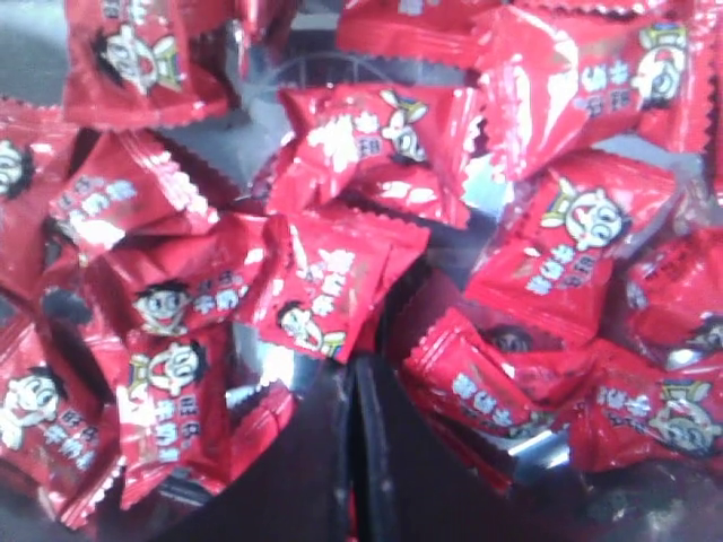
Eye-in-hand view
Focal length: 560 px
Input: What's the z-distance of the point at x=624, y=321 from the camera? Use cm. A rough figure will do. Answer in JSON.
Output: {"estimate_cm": 12}
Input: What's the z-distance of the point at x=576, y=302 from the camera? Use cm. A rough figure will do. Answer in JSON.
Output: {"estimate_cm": 12}
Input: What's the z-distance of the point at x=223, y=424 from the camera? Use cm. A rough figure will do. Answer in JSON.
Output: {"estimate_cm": 13}
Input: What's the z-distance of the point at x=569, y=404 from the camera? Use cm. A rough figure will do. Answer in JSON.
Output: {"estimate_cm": 12}
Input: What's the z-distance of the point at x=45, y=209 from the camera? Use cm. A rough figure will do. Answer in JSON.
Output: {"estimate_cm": 11}
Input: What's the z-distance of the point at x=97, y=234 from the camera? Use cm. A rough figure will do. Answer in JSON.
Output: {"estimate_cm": 10}
